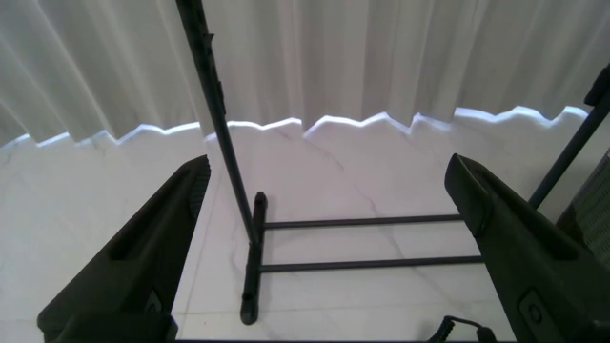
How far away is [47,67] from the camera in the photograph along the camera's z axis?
3.609 feet

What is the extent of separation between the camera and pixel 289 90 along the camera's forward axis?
1.227 meters

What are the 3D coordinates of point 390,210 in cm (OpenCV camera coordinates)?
(27.2, 11.8, 97.6)

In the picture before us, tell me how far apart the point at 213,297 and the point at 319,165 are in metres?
0.573

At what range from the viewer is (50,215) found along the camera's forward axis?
1015 mm

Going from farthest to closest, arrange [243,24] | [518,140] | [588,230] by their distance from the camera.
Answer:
[518,140] → [243,24] → [588,230]

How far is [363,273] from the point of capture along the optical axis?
821 mm

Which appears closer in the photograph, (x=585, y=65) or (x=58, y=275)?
(x=58, y=275)

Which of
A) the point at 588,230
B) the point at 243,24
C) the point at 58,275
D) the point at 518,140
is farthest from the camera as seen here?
the point at 518,140

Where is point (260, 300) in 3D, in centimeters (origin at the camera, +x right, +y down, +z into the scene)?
(-11.2, 32.6, 78.4)

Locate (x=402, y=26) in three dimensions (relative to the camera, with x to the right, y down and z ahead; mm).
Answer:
(341, -512, 1065)

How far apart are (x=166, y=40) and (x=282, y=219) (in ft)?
2.466

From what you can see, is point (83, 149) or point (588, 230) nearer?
point (588, 230)

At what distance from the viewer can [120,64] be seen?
3.734 ft

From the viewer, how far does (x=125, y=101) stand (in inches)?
48.69

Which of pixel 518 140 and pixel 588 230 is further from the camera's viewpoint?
pixel 518 140

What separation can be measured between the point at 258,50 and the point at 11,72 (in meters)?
0.907

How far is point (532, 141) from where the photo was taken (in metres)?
1.194

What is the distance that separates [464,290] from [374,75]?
2.614 ft

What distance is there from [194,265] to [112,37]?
849 mm

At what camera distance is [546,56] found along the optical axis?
3.781 ft

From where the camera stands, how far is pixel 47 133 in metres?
1.283

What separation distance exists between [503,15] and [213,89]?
108.3 centimetres
